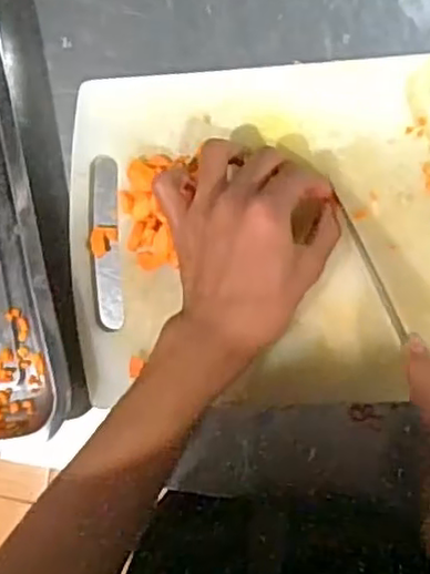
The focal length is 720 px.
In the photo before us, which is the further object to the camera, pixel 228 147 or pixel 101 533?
pixel 228 147

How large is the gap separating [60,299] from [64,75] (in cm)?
16.8

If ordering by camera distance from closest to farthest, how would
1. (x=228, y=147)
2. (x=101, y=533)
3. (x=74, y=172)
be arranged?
(x=101, y=533), (x=228, y=147), (x=74, y=172)

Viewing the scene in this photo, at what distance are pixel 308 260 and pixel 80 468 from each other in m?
0.193

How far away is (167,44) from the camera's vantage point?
0.522 metres

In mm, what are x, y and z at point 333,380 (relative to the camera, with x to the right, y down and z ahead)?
(82, 65, 506)

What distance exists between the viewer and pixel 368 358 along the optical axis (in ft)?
1.642

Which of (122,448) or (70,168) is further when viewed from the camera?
(70,168)

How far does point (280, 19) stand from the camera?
0.512 m

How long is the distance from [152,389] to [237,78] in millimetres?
234

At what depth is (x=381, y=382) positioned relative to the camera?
497mm

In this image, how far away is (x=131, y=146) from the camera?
0.524 metres

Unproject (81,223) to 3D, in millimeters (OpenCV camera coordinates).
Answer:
(-99, -48, 530)

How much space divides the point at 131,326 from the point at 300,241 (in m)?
0.138

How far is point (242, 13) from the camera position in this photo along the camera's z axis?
51.6cm

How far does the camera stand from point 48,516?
41.4 centimetres

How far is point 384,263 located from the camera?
19.86 inches

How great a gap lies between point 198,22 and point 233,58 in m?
0.037

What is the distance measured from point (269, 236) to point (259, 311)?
0.153 ft

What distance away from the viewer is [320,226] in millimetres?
486

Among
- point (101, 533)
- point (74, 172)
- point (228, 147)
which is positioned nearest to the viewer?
point (101, 533)

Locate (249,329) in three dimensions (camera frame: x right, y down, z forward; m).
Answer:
(0.021, 0.026, 0.444)

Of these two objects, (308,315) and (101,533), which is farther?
(308,315)
